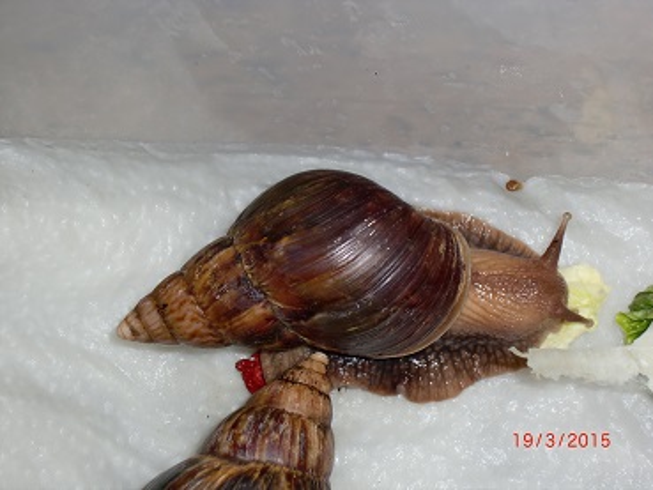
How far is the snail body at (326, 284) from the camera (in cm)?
39.0
